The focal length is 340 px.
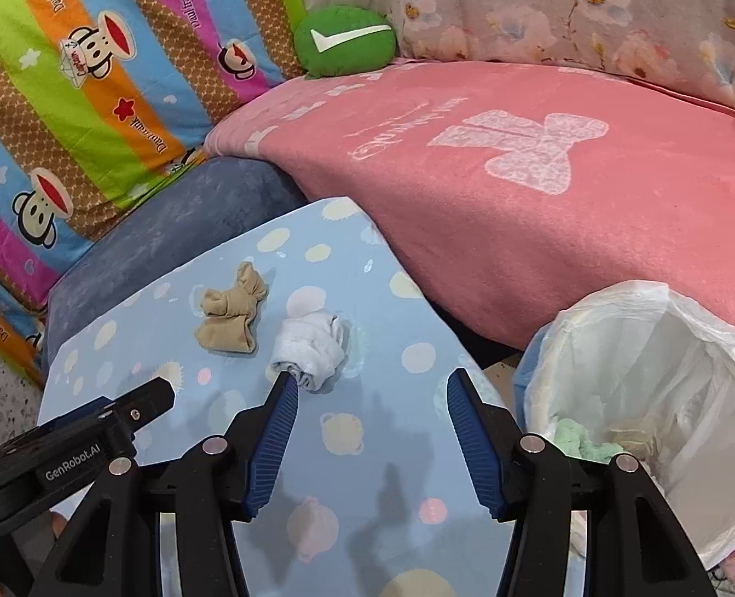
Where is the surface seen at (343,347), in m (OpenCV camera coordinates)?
(-0.021, 0.044, 0.306)

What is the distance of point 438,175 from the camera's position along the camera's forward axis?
0.389 metres

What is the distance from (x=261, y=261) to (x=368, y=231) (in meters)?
0.146

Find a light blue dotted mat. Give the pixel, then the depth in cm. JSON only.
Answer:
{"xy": [370, 475], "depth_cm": 22.1}

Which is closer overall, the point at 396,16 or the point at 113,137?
the point at 113,137

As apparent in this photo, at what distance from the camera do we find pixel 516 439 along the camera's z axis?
0.078 meters

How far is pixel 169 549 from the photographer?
0.651 feet

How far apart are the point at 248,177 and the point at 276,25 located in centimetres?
66.9

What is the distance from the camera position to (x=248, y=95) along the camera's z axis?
0.922 meters

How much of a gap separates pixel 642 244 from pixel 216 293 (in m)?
0.427

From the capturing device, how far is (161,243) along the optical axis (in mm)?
618

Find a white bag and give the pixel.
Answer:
(660, 410)

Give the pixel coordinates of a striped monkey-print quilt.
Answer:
(69, 92)

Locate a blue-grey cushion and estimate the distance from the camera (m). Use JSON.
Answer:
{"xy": [168, 235], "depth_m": 0.633}

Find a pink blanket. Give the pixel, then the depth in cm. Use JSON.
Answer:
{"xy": [562, 202], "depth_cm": 30.0}

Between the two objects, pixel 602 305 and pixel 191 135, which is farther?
pixel 191 135

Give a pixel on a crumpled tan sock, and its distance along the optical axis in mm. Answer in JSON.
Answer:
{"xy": [232, 314], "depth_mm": 331}

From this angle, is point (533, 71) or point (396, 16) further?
point (396, 16)

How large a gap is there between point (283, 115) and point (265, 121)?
0.052 meters

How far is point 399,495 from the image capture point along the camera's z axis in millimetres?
206

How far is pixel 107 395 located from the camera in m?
0.342

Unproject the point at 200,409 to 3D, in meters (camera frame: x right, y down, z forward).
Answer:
(-0.166, 0.110, 0.295)

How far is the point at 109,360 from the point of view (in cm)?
38.8
